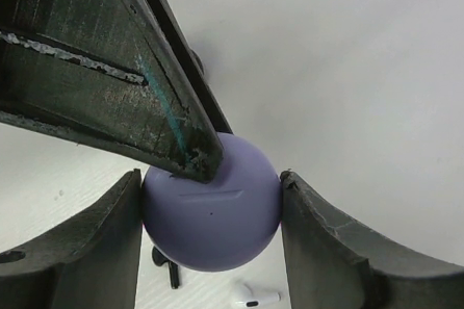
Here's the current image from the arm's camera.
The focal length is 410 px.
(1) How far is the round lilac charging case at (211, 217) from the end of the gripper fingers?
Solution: 2.3 centimetres.
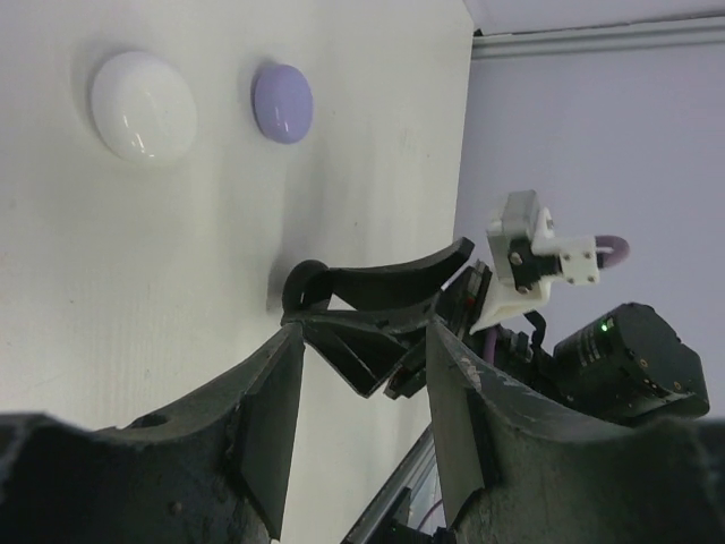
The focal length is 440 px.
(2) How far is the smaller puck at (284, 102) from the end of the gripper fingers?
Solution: 18.7 centimetres.
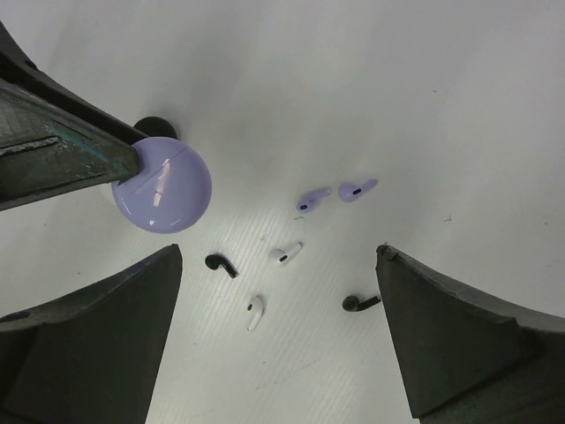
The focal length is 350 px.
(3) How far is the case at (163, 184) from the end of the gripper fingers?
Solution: 6.4 centimetres.
